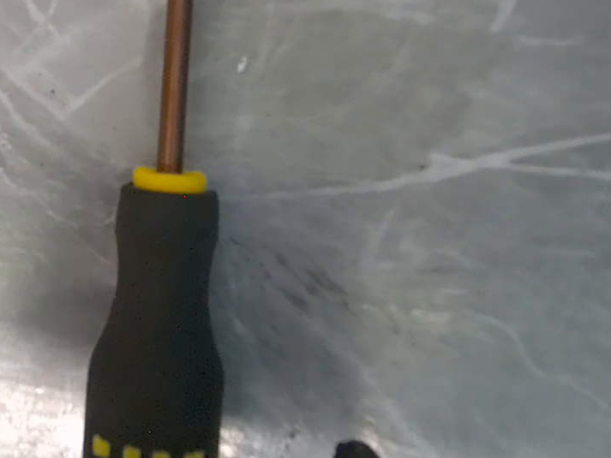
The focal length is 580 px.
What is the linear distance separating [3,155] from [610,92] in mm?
116

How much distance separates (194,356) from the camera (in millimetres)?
104

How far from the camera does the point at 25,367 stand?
0.118m

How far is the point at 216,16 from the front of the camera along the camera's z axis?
110 mm

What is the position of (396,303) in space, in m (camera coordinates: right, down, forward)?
(0.016, 0.013, 0.128)

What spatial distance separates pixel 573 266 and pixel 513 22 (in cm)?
4.5

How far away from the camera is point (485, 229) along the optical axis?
0.127 m

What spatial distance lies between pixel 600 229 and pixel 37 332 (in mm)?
112

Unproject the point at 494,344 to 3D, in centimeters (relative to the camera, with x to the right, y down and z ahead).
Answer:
(3.3, 2.0, 13.2)

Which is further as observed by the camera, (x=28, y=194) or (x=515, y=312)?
(x=515, y=312)

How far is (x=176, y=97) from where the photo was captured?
10.9cm

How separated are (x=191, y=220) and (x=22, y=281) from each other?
42 mm

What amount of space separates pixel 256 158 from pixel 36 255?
0.163ft

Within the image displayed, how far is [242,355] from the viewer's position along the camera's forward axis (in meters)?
0.125

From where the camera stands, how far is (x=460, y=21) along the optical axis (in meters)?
0.118

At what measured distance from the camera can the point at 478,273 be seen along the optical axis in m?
0.129

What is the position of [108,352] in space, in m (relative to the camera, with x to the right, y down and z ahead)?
(-0.035, 0.021, 0.102)

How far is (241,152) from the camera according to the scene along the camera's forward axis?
0.382ft

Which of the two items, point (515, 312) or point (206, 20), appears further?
point (515, 312)

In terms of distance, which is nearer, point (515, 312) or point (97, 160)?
point (97, 160)

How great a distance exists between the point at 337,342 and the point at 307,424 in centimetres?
1.7
